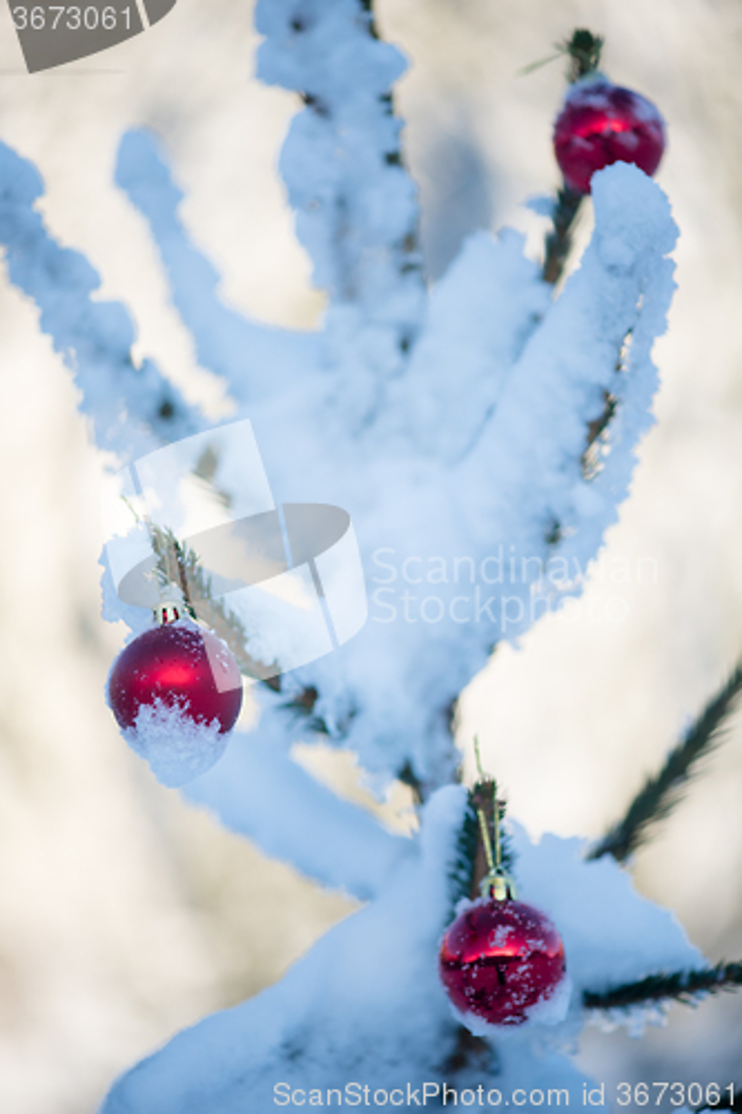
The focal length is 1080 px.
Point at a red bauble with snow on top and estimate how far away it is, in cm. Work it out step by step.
Location: (502, 961)
Edge pixels: (498, 1023), (506, 898)
Span in the image = √((506 − 498)² + (1023 − 898)²) = 125 px
Actual span ≈ 5.6 cm
Depth = focal length × actual span ÷ span in the image = 1080 × 5.6 ÷ 125 = 48.4 cm
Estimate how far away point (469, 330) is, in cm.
60.3
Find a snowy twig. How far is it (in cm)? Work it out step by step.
Location: (199, 284)
Edge pixels: (121, 141), (272, 391)
Span in the image = √((272 − 121)² + (391 − 141)²) = 292 px
Actual span ≈ 16.5 cm
Depth = focal length × actual span ÷ span in the image = 1080 × 16.5 ÷ 292 = 61.0 cm
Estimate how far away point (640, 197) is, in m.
0.50
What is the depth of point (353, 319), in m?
0.60
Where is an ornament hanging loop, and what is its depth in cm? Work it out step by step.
Location: (493, 845)
Edge pixels: (475, 736), (500, 901)
Span in the image = √((500 − 475)² + (901 − 736)²) = 167 px
Actual span ≈ 7.9 cm
Depth = focal length × actual span ÷ span in the image = 1080 × 7.9 ÷ 167 = 51.1 cm
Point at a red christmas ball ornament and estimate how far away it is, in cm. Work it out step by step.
Location: (177, 696)
Edge pixels: (170, 604), (181, 783)
Span in the image = √((181 − 170)² + (783 − 604)²) = 179 px
Actual span ≈ 7.8 cm
Depth = focal length × actual span ÷ span in the image = 1080 × 7.8 ÷ 179 = 47.1 cm
